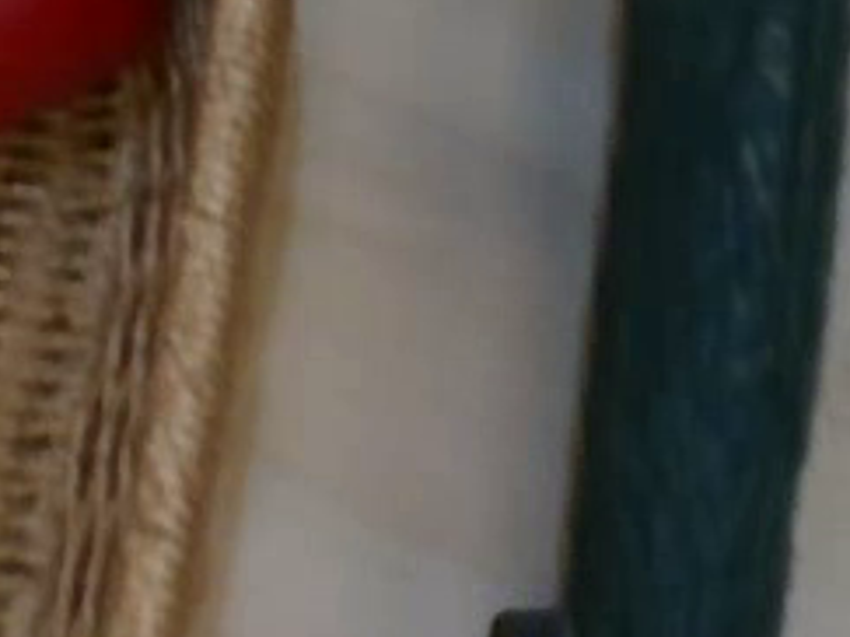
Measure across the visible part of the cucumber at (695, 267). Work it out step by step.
Physical span ≈ 3.5 cm
Opposite edges: (600, 259), (826, 278)
Span in the image = √((826 − 600)² + (278 − 259)²) = 227 px
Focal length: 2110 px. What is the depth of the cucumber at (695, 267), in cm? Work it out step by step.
Depth = focal length × physical span / span in the image = 2110 × 3.5 / 227 = 32.5 cm
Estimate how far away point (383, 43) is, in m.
0.391
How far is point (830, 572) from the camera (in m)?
0.348
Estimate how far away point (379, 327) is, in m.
0.372
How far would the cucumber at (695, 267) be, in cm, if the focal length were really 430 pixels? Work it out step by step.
Depth = focal length × physical span / span in the image = 430 × 3.5 / 227 = 6.6 cm
